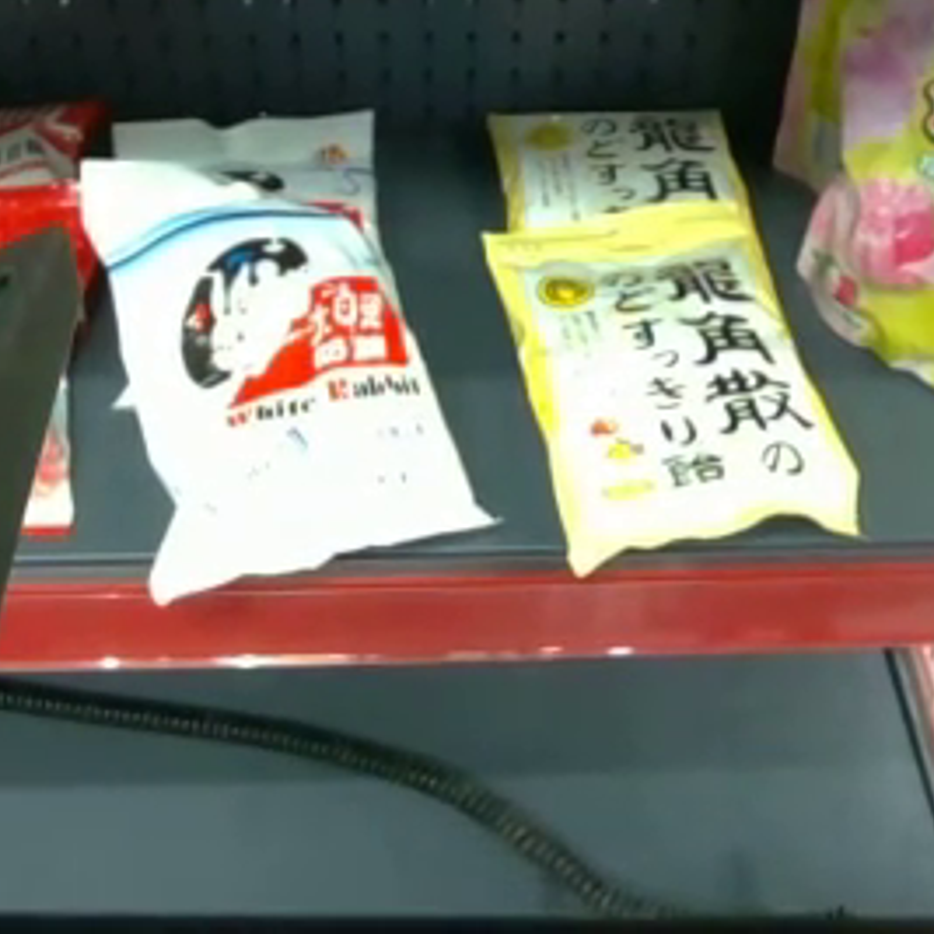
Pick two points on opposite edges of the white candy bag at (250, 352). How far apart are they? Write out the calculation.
Actual size ≈ 11.2 cm
Edge pixels: (132, 380), (402, 318)
Apparent size = √((402 − 132)² + (380 − 318)²) = 277 px
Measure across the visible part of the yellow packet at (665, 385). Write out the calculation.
Actual size ≈ 11.6 cm
Edge pixels: (542, 419), (795, 351)
Apparent size = √((795 − 542)² + (419 − 351)²) = 262 px
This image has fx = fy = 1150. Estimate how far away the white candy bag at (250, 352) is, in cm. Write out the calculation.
Distance from the camera = focal length × actual size / apparent size = 1150 × 11.2 / 277 = 46.5 cm
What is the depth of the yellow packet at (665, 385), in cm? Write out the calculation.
Distance from the camera = focal length × actual size / apparent size = 1150 × 11.6 / 262 = 50.9 cm
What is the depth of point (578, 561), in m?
0.436
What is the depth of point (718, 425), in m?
0.468
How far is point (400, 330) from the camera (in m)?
0.476
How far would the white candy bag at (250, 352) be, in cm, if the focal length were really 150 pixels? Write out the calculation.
Distance from the camera = focal length × actual size / apparent size = 150 × 11.2 / 277 = 6.1 cm
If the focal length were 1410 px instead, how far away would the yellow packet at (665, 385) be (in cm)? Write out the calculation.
Distance from the camera = focal length × actual size / apparent size = 1410 × 11.6 / 262 = 62.4 cm
